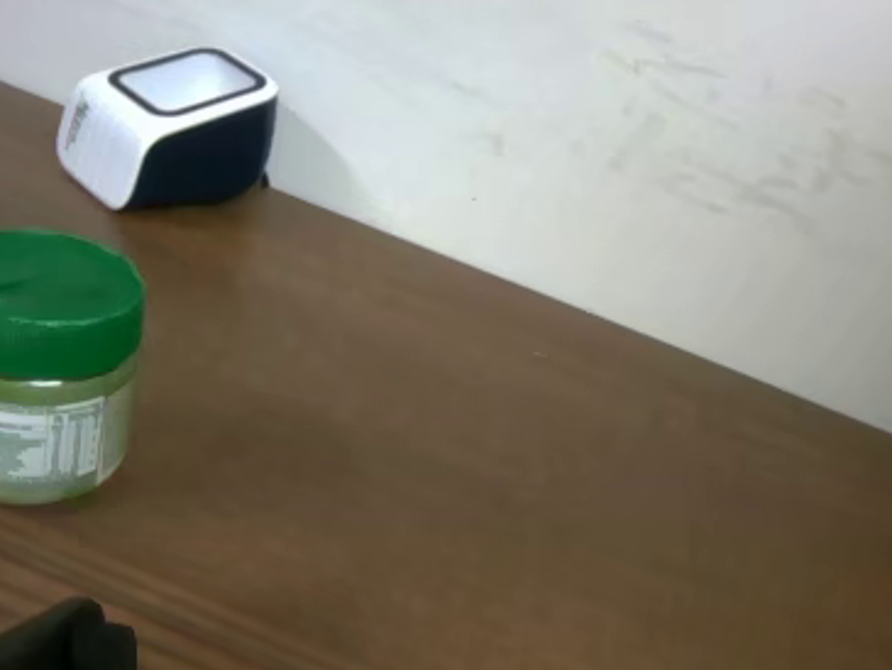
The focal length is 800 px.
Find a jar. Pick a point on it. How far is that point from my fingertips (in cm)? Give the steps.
Where the fingertips would meet: at (499, 650), depth ≈ 9.5 cm
Jar: at (37, 292), depth ≈ 26.7 cm
Forward = object depth − fingertip depth = 26.7 − 9.5 = 17.2 cm
Right of the fingertips ≈ -15.7 cm
Down from the fingertips ≈ -5.8 cm
Distance = √(forward² + right² + down²) = √(17.2² + (-15.7)² + (-5.8)²) = 24.0 cm
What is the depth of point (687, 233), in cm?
60.2
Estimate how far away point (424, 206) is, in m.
0.622
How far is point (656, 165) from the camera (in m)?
0.584
